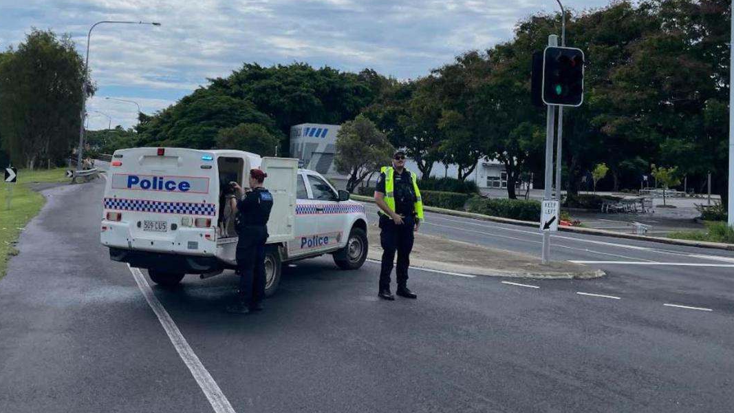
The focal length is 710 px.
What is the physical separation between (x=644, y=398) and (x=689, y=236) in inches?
864

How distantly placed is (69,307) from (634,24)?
3579 centimetres

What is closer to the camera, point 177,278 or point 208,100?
point 177,278

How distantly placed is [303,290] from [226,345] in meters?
3.27

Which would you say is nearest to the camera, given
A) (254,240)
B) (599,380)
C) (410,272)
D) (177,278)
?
(599,380)

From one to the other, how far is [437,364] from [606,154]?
134 ft

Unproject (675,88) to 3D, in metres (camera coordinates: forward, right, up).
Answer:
(33.67, 14.34, 5.50)

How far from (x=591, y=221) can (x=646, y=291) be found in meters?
25.2

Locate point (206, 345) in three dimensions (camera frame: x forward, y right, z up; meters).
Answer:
(7.20, -1.63, -1.42)

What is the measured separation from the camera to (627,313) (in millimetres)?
9586

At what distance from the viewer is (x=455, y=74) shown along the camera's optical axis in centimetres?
4684

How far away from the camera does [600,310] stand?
31.9 feet

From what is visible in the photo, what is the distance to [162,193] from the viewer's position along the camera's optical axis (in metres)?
8.92

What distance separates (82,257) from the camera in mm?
13671

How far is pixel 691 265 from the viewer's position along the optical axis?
54.1 feet

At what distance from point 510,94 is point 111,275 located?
33973 millimetres

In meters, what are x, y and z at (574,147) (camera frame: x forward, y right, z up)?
(42.07, 12.14, 3.44)

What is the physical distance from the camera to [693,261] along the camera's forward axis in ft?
58.0

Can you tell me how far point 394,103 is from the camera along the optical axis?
62580 mm

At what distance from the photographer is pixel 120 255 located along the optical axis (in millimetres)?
9239

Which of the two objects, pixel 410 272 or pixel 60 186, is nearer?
pixel 410 272

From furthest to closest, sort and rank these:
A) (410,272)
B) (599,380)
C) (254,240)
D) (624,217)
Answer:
(624,217) → (410,272) → (254,240) → (599,380)

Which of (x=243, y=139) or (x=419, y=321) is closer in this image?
(x=419, y=321)
